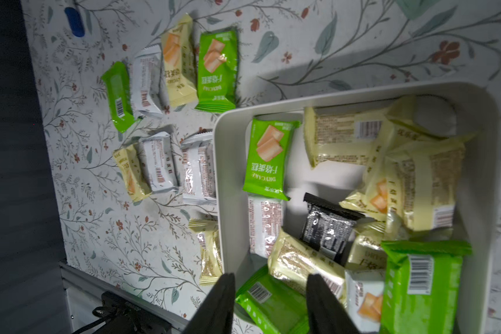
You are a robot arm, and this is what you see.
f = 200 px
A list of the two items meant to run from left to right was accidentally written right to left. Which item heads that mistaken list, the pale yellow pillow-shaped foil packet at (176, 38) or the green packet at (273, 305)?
the green packet
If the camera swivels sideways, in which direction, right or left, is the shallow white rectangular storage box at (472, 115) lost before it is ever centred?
left
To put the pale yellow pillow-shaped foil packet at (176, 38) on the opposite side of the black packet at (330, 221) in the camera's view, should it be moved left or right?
right
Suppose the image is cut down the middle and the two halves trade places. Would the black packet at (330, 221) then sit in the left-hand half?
yes
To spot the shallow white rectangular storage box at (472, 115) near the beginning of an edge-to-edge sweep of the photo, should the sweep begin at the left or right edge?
right
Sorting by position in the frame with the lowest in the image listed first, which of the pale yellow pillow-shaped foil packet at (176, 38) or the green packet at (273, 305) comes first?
the green packet
